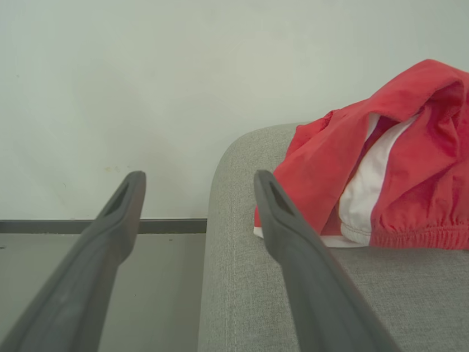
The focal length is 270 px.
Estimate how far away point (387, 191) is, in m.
0.175
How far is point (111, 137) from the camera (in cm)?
54.0
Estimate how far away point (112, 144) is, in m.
0.549
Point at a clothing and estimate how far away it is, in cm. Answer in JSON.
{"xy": [400, 174], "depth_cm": 17.2}
